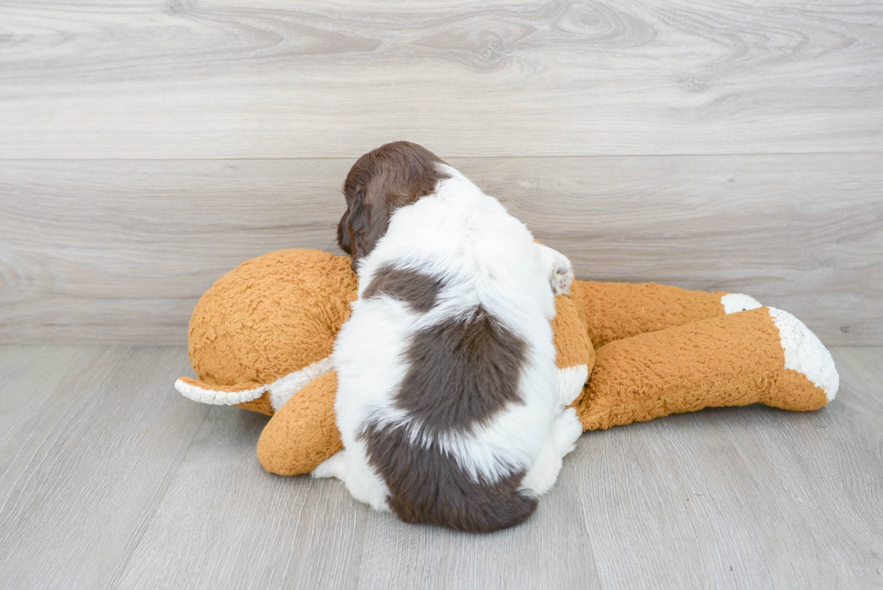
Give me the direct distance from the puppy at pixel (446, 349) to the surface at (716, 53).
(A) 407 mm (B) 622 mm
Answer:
A
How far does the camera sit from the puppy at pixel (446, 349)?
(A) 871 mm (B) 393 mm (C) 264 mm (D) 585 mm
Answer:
D
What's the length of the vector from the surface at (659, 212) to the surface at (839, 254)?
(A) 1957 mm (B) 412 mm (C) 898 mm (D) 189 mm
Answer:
D
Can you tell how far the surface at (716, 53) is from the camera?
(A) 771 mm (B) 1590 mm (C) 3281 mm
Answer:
A
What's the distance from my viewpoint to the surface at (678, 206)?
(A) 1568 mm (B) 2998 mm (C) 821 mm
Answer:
C
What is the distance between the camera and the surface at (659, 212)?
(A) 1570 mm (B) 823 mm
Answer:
B
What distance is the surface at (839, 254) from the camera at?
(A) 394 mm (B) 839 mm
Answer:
B
